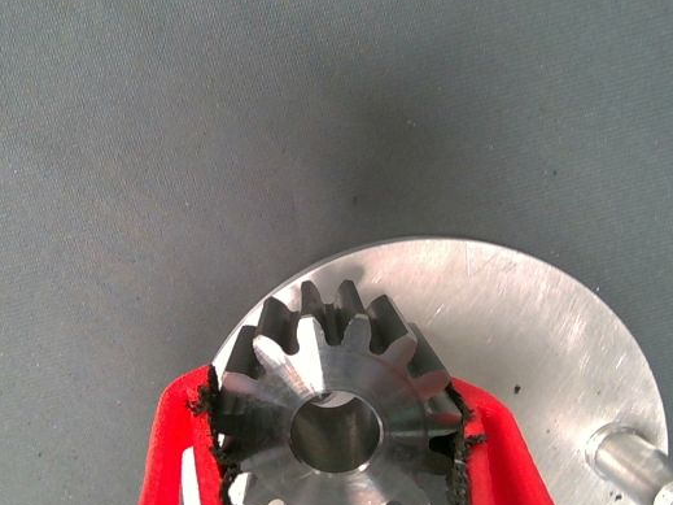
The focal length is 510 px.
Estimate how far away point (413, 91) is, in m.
0.13
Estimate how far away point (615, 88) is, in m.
0.13
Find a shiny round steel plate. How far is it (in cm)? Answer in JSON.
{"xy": [515, 327], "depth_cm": 13.2}
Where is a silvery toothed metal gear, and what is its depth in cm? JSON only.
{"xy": [301, 369], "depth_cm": 8.3}
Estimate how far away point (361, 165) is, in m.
0.13
